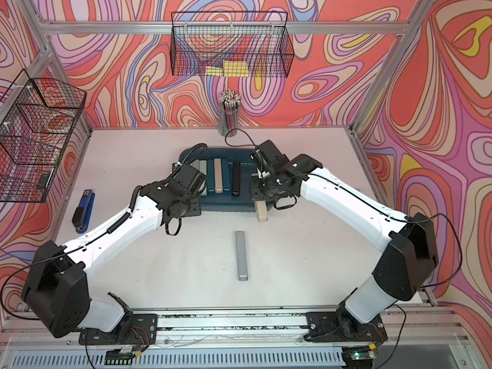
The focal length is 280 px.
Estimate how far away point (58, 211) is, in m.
1.020
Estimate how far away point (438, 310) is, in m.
0.789
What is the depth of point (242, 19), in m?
0.924
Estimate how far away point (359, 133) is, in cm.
125.6
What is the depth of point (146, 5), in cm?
88.2
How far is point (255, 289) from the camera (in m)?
0.825
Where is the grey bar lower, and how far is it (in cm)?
(242, 262), 84.3 cm
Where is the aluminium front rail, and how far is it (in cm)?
(188, 341), 73.9 cm
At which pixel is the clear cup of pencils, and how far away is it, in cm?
(229, 112), 109.3 cm
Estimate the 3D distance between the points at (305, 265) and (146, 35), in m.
0.910
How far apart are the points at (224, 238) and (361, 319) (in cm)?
42.4
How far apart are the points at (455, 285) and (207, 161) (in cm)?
81.0
